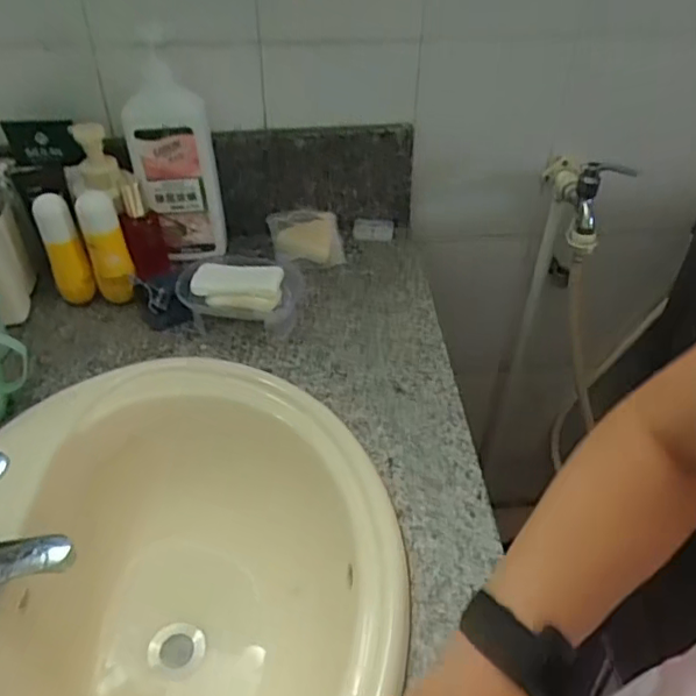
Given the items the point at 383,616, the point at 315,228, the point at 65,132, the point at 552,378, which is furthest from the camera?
the point at 552,378

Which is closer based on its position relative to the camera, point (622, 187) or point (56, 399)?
point (56, 399)

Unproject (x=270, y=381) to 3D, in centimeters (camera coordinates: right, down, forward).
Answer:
(-8.6, 3.7, 74.4)

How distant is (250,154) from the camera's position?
854 mm

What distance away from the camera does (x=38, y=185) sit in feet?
2.597

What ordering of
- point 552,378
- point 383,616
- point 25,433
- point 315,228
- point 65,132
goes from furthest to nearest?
point 552,378
point 315,228
point 65,132
point 25,433
point 383,616

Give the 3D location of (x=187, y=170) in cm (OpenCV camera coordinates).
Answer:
(-19.4, -21.6, 81.5)

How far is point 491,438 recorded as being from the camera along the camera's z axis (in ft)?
4.585

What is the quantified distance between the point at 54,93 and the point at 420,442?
0.604 m

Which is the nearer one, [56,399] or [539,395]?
[56,399]

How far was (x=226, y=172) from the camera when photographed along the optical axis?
862 mm

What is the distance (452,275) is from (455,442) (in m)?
0.432

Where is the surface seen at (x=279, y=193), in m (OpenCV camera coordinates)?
(-0.091, -0.207, 0.901)

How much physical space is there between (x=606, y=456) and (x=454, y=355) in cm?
83.3

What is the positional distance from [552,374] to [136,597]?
0.864m

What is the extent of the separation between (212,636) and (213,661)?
0.024 metres

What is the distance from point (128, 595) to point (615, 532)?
503 millimetres

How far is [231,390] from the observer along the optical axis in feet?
2.375

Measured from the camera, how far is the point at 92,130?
77.5 cm

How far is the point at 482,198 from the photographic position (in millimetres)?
932

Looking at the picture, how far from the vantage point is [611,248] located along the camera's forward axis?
104.8 centimetres

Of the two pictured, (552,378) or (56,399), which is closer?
(56,399)

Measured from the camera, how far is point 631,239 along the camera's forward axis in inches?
41.26
